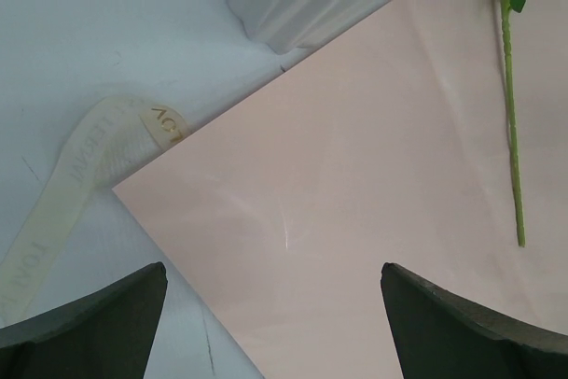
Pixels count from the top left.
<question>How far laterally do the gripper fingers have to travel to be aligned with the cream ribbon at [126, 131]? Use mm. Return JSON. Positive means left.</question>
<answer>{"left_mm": 99}</answer>
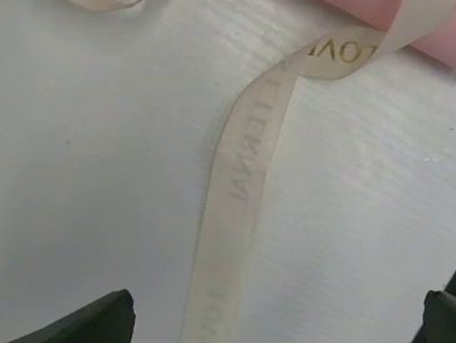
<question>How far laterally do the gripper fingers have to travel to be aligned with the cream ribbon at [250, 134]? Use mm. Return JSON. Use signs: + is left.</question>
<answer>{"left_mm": 12}</answer>
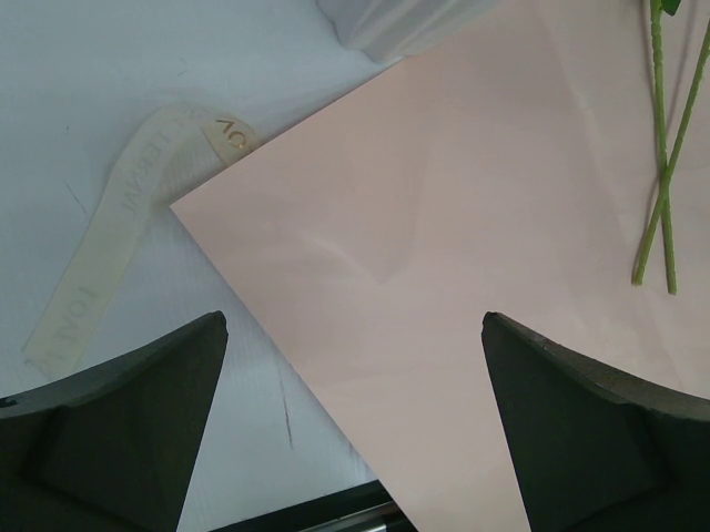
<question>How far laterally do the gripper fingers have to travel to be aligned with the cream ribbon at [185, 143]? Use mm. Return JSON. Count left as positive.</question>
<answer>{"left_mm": 92}</answer>
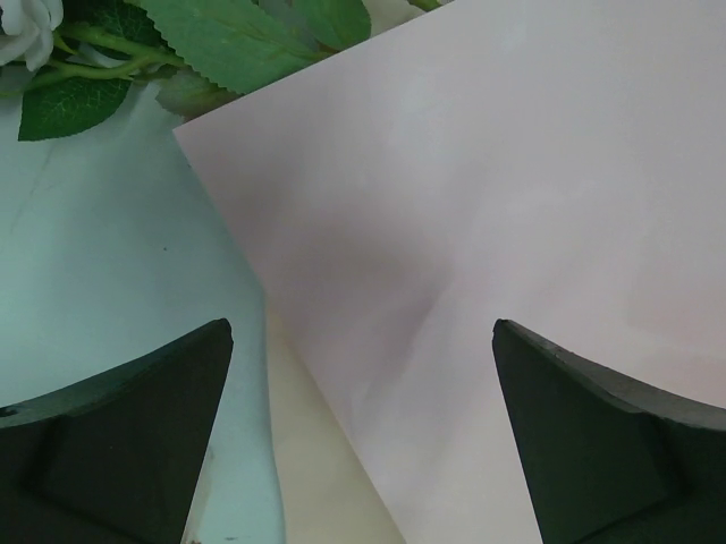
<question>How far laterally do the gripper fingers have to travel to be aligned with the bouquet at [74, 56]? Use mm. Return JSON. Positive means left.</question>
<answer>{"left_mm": 89}</answer>
